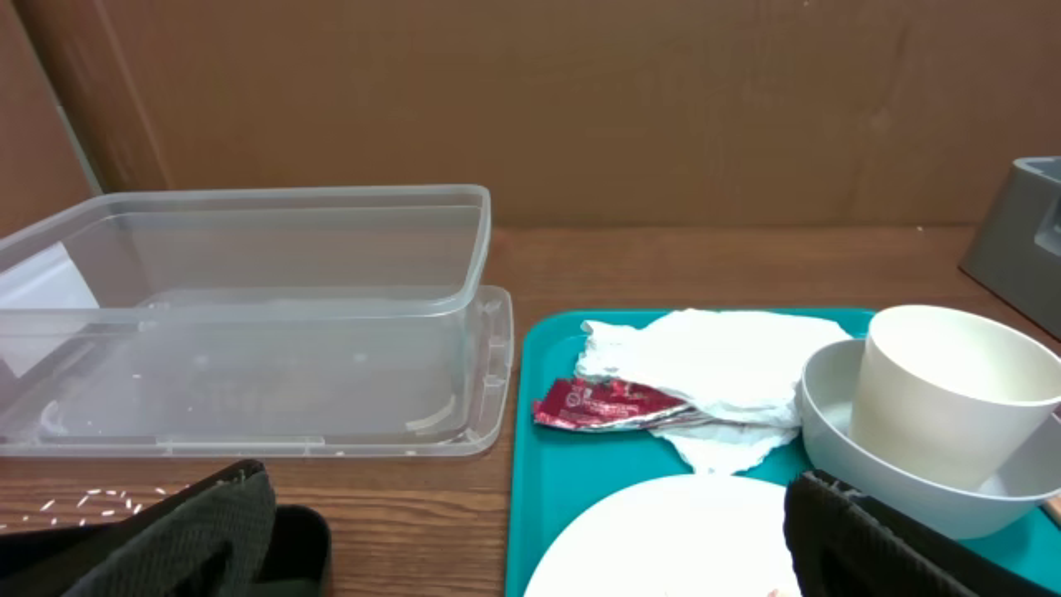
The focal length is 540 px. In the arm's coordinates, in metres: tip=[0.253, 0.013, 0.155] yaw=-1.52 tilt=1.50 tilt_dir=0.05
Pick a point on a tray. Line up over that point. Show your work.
Tray: pixel (572, 466)
Where the gripper would land: below the image
Gap right in the image ≈ 0.023 m
Gap up in the image ≈ 0.152 m
Image right, in the arm's axes = (cos(yaw), sin(yaw)) = (cos(-1.52), sin(-1.52)) = (0.051, -0.999)
Image up, in the arm's axes = (-sin(yaw), cos(yaw)) = (0.999, 0.051)
Move = gap right · image right + gap up · image up = 0.023 · (0.051, -0.999) + 0.152 · (0.999, 0.051) = (0.153, -0.015) m
Target = tip + move = (0.253, 0.013) + (0.153, -0.015) = (0.406, -0.002) m
Length of the move = √(0.153² + (-0.015)²) = 0.154 m
Lined up before the move (within 0.02 m)? 0.154 ≥ 0.02, so no
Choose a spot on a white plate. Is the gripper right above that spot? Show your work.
White plate: pixel (680, 538)
Where the gripper would land: below the image
Gap right in the image ≈ 0.071 m
Gap up in the image ≈ 0.101 m
Image right, in the arm's axes = (cos(yaw), sin(yaw)) = (cos(-1.52), sin(-1.52)) = (0.051, -0.999)
Image up, in the arm's axes = (-sin(yaw), cos(yaw)) = (0.999, 0.051)
Move = gap right · image right + gap up · image up = 0.071 · (0.051, -0.999) + 0.101 · (0.999, 0.051) = (0.105, -0.066) m
Target = tip + move = (0.253, 0.013) + (0.105, -0.066) = (0.358, -0.053) m
Length of the move = √(0.105² + (-0.066)²) = 0.124 m
Lined up (within 0.02 m)? 0.124 ≥ 0.02, so no
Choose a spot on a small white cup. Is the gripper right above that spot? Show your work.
Small white cup: pixel (964, 422)
Where the gripper would land: below the image
Gap right in the image ≈ 0.185 m
Gap up in the image ≈ 0.107 m
Image right, in the arm's axes = (cos(yaw), sin(yaw)) = (cos(-1.52), sin(-1.52)) = (0.051, -0.999)
Image up, in the arm's axes = (-sin(yaw), cos(yaw)) = (0.999, 0.051)
Move = gap right · image right + gap up · image up = 0.185 · (0.051, -0.999) + 0.107 · (0.999, 0.051) = (0.116, -0.179) m
Target = tip + move = (0.253, 0.013) + (0.116, -0.179) = (0.369, -0.166) m
Length of the move = √(0.116² + (-0.179)²) = 0.213 m
Lined up (within 0.02 m)? 0.213 ≥ 0.02, so no
